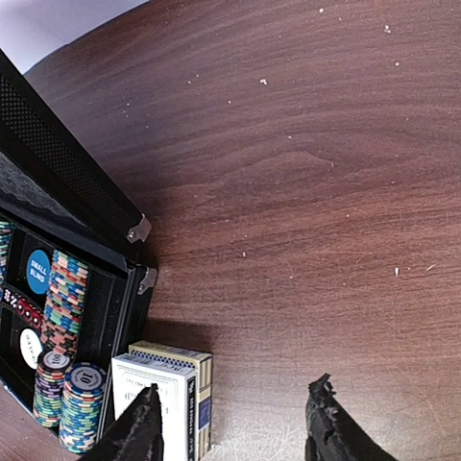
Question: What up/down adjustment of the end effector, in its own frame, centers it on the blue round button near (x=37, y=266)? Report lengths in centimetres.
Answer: 7.5 cm down.

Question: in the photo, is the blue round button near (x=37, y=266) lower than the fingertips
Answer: No.

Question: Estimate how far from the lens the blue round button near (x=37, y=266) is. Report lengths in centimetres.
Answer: 31.0 cm.

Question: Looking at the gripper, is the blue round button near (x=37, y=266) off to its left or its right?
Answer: Left.

